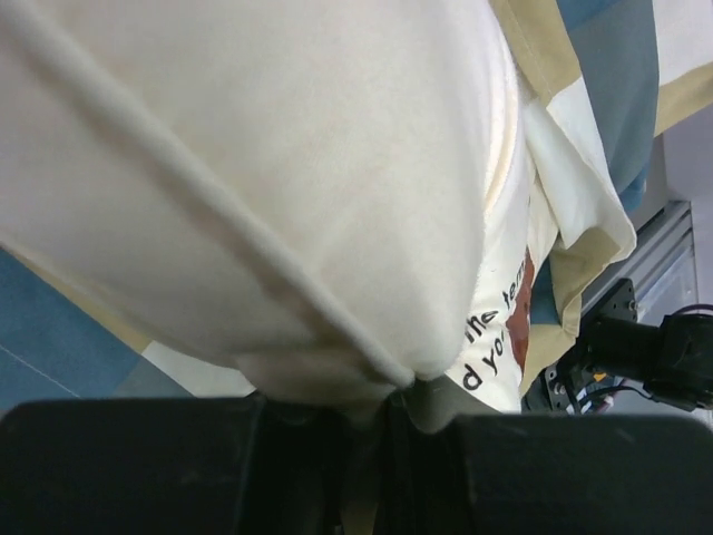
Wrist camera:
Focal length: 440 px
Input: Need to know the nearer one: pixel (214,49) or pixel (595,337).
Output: pixel (214,49)
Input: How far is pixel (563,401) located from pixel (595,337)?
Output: about 0.079 m
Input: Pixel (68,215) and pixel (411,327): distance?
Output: about 0.077 m
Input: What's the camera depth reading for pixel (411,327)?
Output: about 0.100 m
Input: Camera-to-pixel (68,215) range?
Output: about 0.089 m
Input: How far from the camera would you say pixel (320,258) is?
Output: about 0.092 m
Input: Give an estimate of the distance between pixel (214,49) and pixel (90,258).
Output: about 0.051 m
